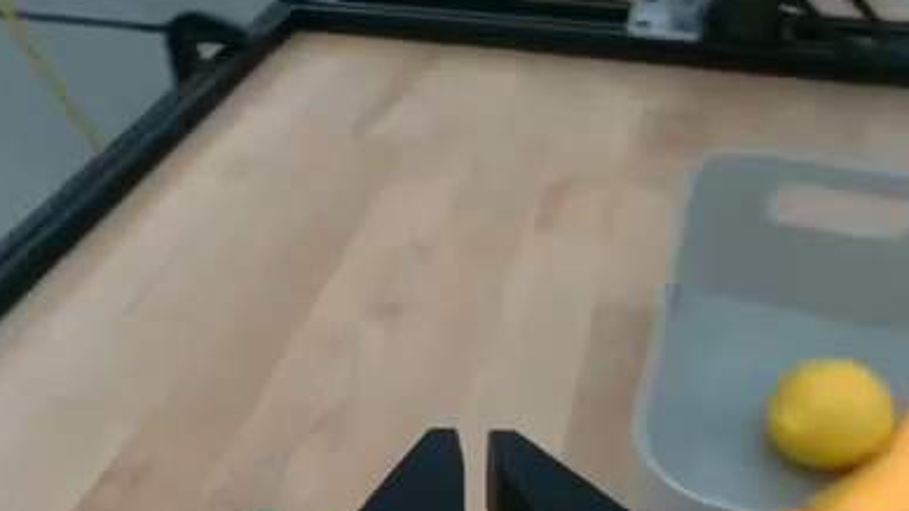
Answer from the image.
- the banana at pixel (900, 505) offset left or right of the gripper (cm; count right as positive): +16.7
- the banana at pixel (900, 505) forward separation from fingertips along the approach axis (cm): 13.9
